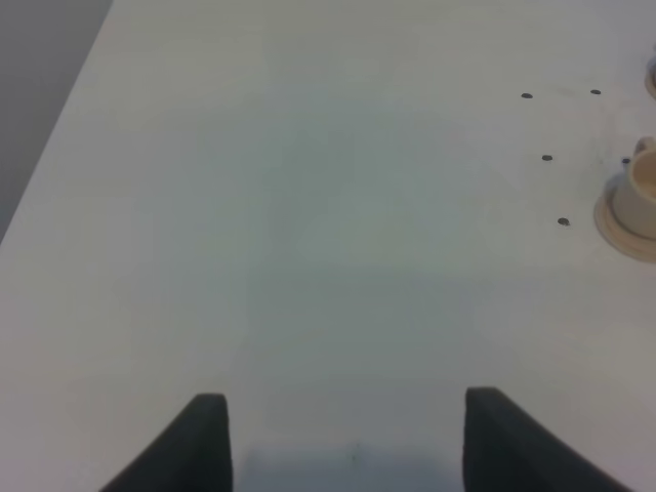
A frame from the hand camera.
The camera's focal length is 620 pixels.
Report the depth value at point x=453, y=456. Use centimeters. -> 31.7 centimeters
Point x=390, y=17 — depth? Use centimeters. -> 55.9 centimeters
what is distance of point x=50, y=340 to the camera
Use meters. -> 0.372 meters
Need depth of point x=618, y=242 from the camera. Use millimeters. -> 397 millimeters
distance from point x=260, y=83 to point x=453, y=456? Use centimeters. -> 32.4 centimeters
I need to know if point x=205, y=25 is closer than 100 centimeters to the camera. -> yes
